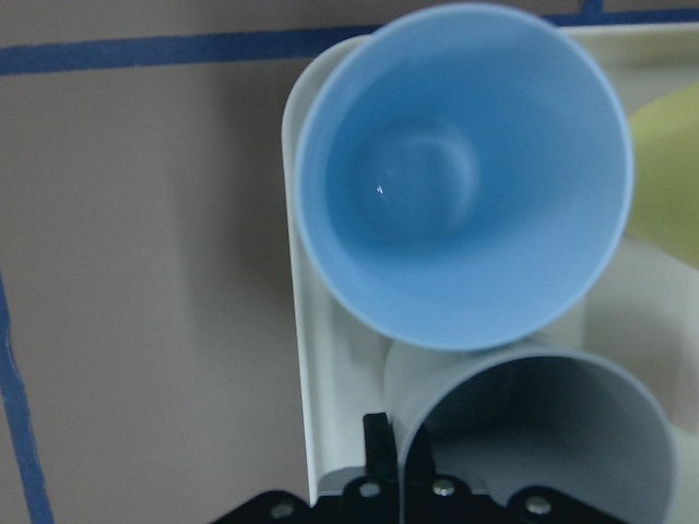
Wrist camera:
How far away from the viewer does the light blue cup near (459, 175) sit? 19.1 cm
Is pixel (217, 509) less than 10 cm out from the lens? No
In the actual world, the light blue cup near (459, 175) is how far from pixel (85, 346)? 16.2 cm
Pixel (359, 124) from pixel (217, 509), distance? 17.1 cm
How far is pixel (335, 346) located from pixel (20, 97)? 15.0 cm
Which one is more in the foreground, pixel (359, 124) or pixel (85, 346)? Pixel (359, 124)
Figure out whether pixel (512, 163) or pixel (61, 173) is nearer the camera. Pixel (512, 163)
